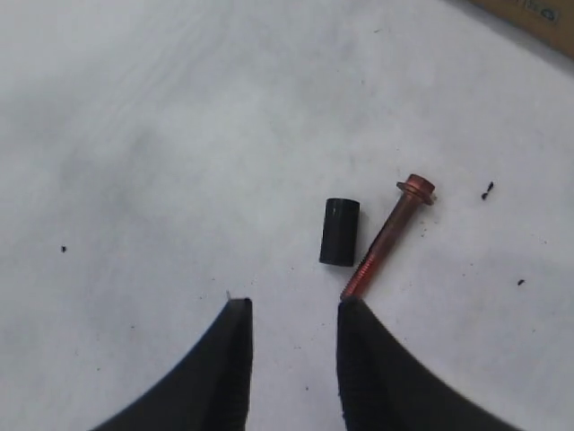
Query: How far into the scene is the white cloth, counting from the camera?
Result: 27.5 centimeters
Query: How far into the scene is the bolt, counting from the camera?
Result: 22.3 centimeters
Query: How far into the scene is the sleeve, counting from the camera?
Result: 22.4 centimeters
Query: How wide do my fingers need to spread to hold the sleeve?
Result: 1.8 centimeters
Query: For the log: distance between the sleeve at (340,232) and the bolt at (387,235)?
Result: 2.4 centimeters
